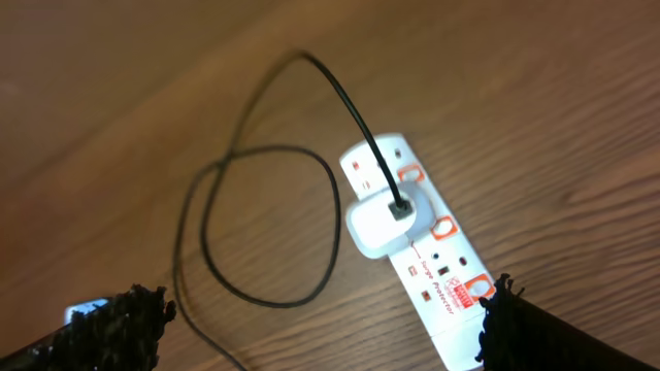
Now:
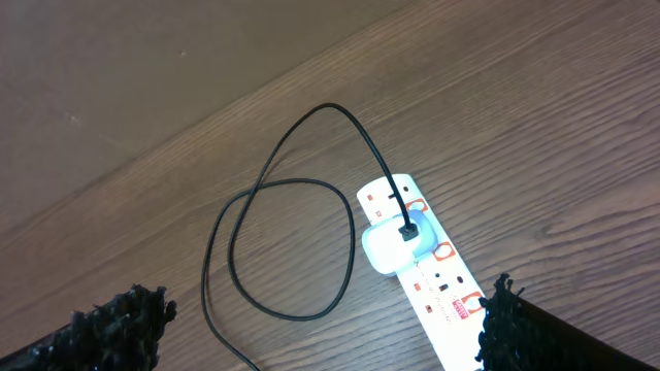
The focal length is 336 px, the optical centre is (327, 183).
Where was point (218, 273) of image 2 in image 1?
[191, 257]
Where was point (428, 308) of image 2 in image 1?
[425, 295]
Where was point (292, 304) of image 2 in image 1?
[273, 290]
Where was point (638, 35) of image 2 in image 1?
out of view
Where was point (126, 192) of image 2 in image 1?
[88, 168]
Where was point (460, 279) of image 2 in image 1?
[463, 261]
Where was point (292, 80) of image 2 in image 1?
[264, 28]
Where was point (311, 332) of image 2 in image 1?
[295, 320]
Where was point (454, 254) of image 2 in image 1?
[455, 230]
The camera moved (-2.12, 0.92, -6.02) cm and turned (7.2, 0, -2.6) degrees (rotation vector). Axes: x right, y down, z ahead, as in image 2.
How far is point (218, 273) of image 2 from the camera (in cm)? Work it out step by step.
Match in image 1: (191, 257)
Lens distortion: small
Corrected for the turn = (191, 257) rotated by (-7.2, 0, 2.6) degrees = (182, 296)
Shift in x = 182 − 218 = -36 px
Pixels from centre = 182 − 327 = -145 px
Depth = (focal length × move right − pixels from centre × move ahead) / shift = (336 × (-2.12) − (-145) × (-6.02)) / (-36) = (-712.32 − 872.9) / (-36) = -1585.22 / (-36) = 44.0 cm
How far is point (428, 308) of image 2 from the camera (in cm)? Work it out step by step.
Match in image 1: (425, 295)
Lens distortion: small
Corrected for the turn = (425, 295) rotated by (-7.2, 0, 2.6) degrees = (424, 349)
Shift in y = 349 − 308 = 41 px
Pixels from centre = 349 − 183 = 166 px
Depth = (focal length × move down − pixels from centre × move ahead) / shift = (336 × 0.92 − 166 × (-6.02)) / 41 = (309.12 − (-999.32)) / 41 = 1308.44 / 41 = 31.9 cm
